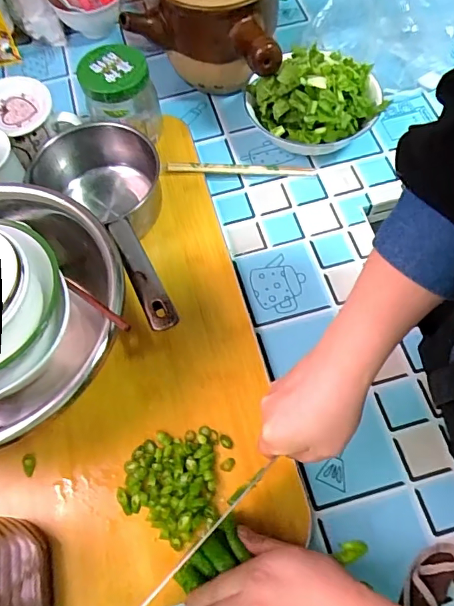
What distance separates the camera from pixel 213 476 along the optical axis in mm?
451

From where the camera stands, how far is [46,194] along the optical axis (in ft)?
1.633

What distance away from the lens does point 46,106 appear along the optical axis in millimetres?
583

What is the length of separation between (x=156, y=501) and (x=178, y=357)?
5.79 inches

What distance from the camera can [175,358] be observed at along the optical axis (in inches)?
20.24

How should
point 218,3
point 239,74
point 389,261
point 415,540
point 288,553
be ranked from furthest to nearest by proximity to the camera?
1. point 239,74
2. point 218,3
3. point 415,540
4. point 288,553
5. point 389,261

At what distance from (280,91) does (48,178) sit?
30.7 cm

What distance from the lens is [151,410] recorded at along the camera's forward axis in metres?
0.494

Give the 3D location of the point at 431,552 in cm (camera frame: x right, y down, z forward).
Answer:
(19.0, 23.1, 43.5)

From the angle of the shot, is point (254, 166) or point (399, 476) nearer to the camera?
point (399, 476)

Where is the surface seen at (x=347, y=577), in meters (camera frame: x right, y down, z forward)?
(0.090, 0.204, 0.349)

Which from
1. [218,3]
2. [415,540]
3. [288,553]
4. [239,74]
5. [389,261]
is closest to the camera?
[389,261]

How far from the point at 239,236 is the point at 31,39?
0.543 m

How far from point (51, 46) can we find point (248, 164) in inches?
17.32

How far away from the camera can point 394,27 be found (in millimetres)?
704

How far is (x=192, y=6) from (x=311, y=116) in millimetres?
203

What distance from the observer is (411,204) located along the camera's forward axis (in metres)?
0.303

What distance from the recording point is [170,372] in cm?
50.9

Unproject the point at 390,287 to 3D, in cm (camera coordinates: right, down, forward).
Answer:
(11.0, -1.1, 31.7)

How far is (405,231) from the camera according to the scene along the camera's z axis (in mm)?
307

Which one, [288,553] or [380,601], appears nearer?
[380,601]

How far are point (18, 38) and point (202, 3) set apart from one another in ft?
1.275

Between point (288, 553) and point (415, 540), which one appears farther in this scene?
point (415, 540)
